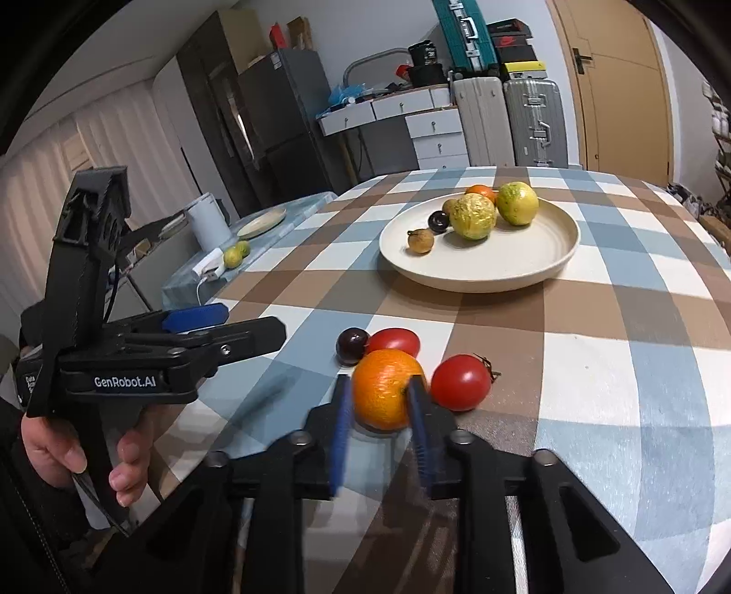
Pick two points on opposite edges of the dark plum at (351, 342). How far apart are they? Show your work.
Actual size ≈ 3.1 cm
Edges: (345, 366), (356, 327)
Size in the image = √((356 − 345)² + (366 − 327)²) = 41 px
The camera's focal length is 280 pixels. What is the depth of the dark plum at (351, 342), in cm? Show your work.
Depth = focal length × actual size / size in the image = 280 × 3.1 / 41 = 21.2 cm
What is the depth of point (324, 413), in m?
0.095
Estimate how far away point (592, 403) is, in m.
0.129
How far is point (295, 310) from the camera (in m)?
0.291
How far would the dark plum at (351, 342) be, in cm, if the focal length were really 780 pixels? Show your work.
Depth = focal length × actual size / size in the image = 780 × 3.1 / 41 = 59.0 cm
